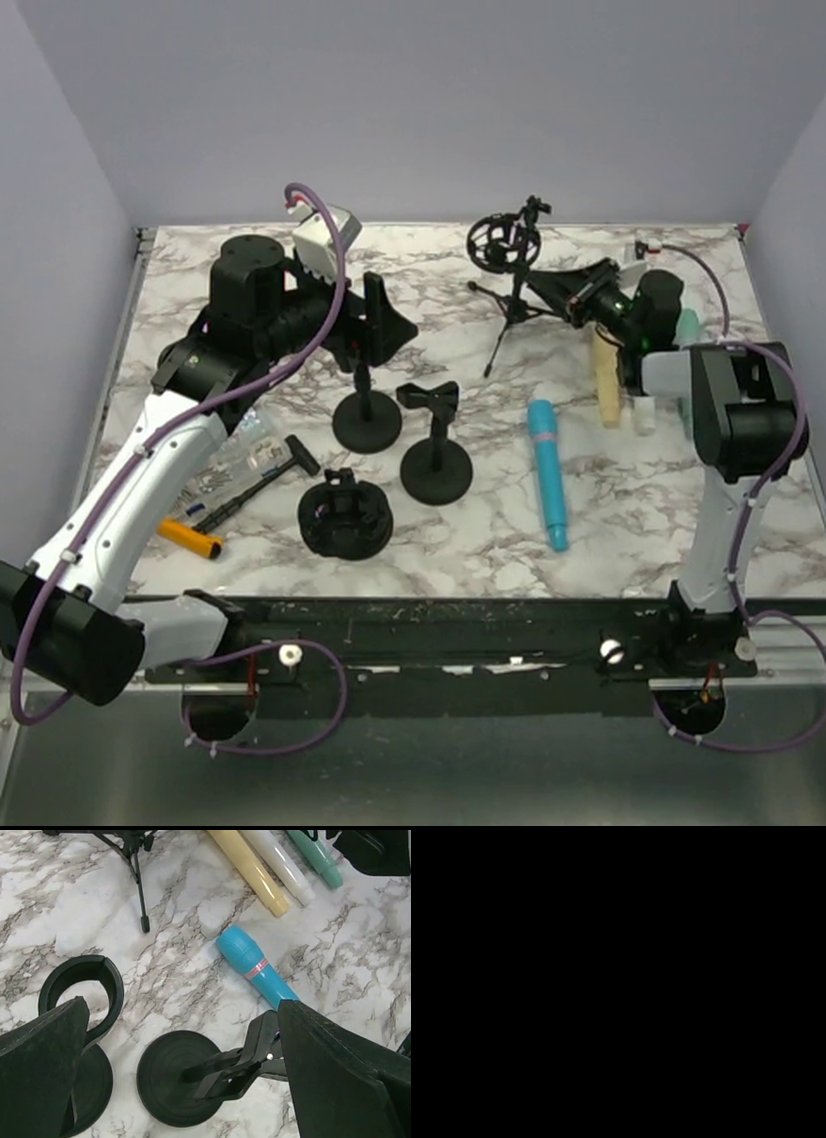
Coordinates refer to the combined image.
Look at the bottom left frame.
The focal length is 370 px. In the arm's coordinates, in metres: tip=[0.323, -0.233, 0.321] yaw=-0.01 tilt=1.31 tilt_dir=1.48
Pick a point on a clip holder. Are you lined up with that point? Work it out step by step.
Clip holder: pixel (181, 1077)
Spot straight below the gripper: (114, 1086)
Offset right in the picture ≈ 0.074 m
Offset up in the picture ≈ 0.011 m
Picture right, in the arm's axes = (cos(yaw), sin(yaw)) = (cos(-0.01), sin(-0.01)) = (1.000, -0.010)
Picture up, in the arm's axes = (-sin(yaw), cos(yaw)) = (0.010, 1.000)
Move = offset right × picture right + offset up × picture up = 0.074 × (1.000, -0.010) + 0.011 × (0.010, 1.000) = (0.074, 0.010) m
New position = tip + move = (0.323, -0.233) + (0.074, 0.010) = (0.397, -0.223) m
Length of the move = √(0.074² + 0.010²) = 0.075 m
Lined up (within 0.02 m)? 0.075 ≥ 0.02, so no
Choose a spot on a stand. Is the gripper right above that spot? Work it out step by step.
Stand: pixel (137, 832)
Spot straight below the gripper: (114, 1086)
Offset right in the picture ≈ -0.007 m (measured parallel to the ground, though from here the point appears right of the landing spot)
Offset up in the picture ≈ 0.292 m
Picture right, in the arm's axes = (cos(yaw), sin(yaw)) = (cos(-0.01), sin(-0.01)) = (1.000, -0.010)
Picture up, in the arm's axes = (-sin(yaw), cos(yaw)) = (0.010, 1.000)
Move = offset right × picture right + offset up × picture up = -0.007 × (1.000, -0.010) + 0.292 × (0.010, 1.000) = (-0.004, 0.292) m
New position = tip + move = (0.323, -0.233) + (-0.004, 0.292) = (0.319, 0.059) m
Length of the move = √((-0.004)² + 0.292²) = 0.292 m
Lined up (within 0.02 m)? 0.292 ≥ 0.02, so no
